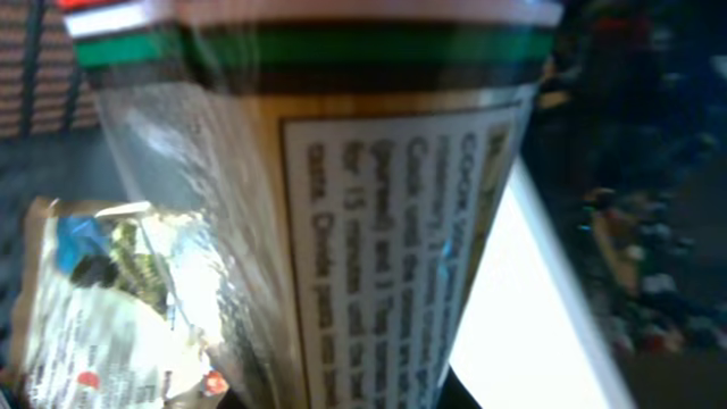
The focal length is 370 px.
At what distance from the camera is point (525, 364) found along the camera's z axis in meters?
0.420

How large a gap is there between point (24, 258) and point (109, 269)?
7.8 cm

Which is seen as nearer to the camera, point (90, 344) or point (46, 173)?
point (90, 344)

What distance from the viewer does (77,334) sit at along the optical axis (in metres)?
0.341

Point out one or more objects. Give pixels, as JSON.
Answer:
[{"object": "packet", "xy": [340, 205]}]

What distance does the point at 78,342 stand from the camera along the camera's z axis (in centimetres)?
33.9

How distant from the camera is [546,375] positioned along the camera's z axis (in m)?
0.409

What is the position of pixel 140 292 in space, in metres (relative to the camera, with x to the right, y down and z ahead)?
(-0.226, 0.092, 0.376)

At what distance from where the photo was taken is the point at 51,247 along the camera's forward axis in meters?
0.359

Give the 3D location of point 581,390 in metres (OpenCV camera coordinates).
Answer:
(0.240, 0.204, 0.396)

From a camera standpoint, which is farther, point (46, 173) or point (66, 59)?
point (46, 173)

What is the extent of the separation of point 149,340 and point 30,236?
156 mm

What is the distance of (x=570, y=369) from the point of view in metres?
0.393

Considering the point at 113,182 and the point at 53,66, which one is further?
the point at 113,182

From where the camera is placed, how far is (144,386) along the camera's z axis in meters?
0.354

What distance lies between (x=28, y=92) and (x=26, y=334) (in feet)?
0.723

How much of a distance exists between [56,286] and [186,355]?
138mm

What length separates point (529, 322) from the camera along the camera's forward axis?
15.93 inches
